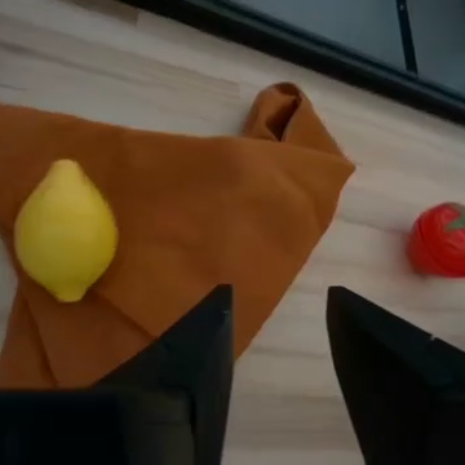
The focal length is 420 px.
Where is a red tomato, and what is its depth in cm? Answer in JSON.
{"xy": [451, 244], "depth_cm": 27.8}
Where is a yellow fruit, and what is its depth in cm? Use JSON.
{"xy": [63, 227], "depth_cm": 18.1}
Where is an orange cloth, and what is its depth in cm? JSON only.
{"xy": [224, 200], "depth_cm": 21.2}
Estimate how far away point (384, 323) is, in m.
0.08
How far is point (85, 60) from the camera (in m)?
0.26
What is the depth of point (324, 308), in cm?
26.7
